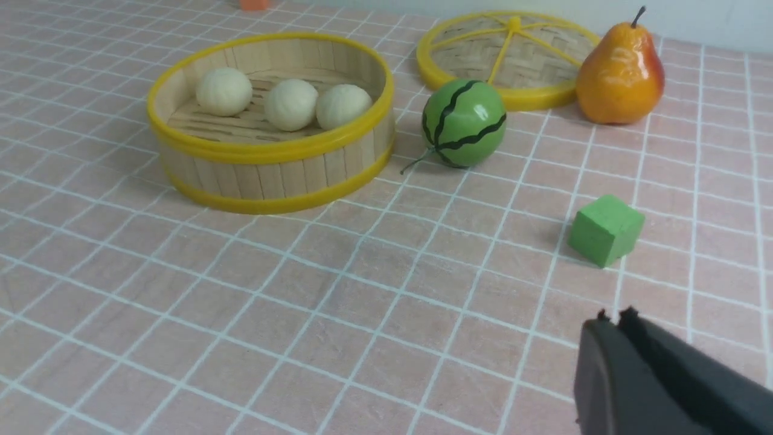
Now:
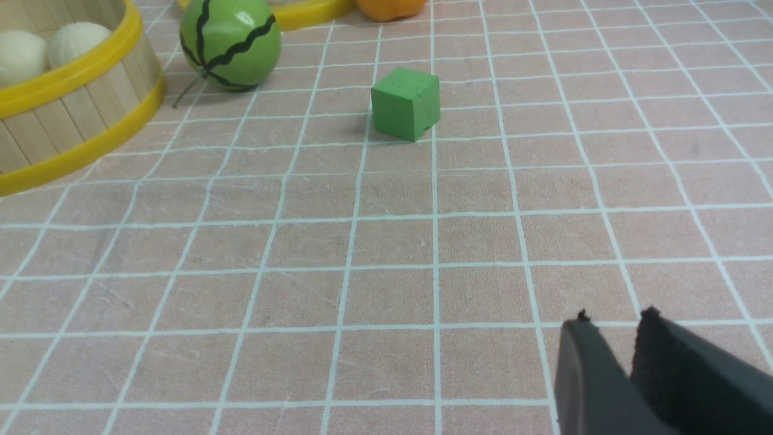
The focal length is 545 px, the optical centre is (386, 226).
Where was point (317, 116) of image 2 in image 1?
[517, 212]
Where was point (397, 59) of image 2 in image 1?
[604, 171]
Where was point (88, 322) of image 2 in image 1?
[307, 353]
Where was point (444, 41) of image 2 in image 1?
[654, 163]
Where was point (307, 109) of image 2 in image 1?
[509, 201]
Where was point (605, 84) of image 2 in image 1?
out of view
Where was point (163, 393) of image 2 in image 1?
out of view
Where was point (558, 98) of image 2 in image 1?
[755, 263]
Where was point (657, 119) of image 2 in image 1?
out of view
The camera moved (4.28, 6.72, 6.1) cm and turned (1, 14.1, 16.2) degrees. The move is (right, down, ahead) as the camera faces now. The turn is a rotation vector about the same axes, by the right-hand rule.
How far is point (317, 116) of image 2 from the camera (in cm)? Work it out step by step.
Same point in image 1: (517, 212)
Lens distortion: small
With the camera's turn undone = (517, 212) rotated by (-1, -14.1, -16.2) degrees = (375, 205)
Parallax in y = 205 - 116 = 89 px
Pixels from centre = 205 - 226 = -21 px
Depth = (focal length * move down - pixels from centre * move ahead) / parallax = (545 * 6.72 - (-21) * 6.1) / 89 = (3662.4 - (-128.1)) / 89 = 3790.5 / 89 = 42.6 cm
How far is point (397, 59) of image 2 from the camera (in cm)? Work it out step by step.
Same point in image 1: (604, 171)
Lens distortion: small
With the camera's turn undone = (604, 171) rotated by (-1, -14.1, -16.2) degrees = (440, 147)
Parallax in y = 147 - 59 = 88 px
Pixels from centre = 147 - 226 = -79 px
Depth = (focal length * move down - pixels from centre * move ahead) / parallax = (545 * 6.72 - (-79) * 6.1) / 88 = (3662.4 - (-481.9)) / 88 = 4144.3 / 88 = 47.1 cm
